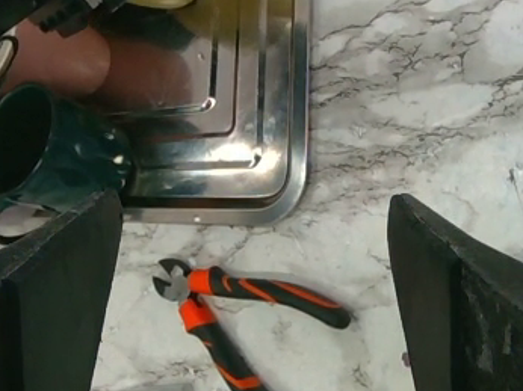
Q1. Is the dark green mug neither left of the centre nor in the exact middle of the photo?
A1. no

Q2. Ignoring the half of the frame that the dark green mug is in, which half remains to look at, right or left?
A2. right

